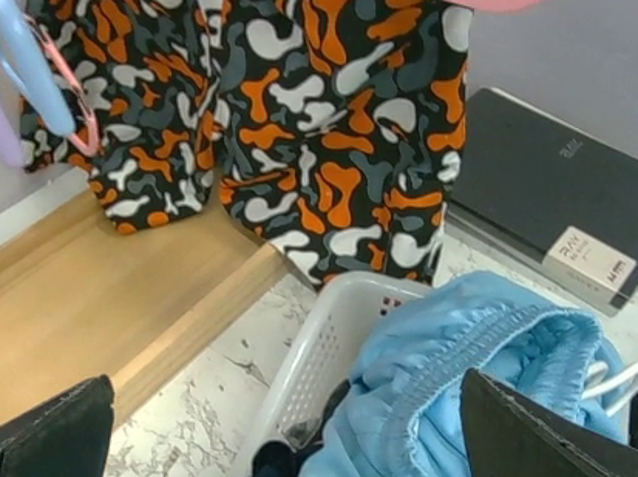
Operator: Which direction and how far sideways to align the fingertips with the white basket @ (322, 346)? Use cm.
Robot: 2.9 centimetres to the right
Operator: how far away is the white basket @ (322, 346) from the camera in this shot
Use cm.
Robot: roughly 52.6 centimetres
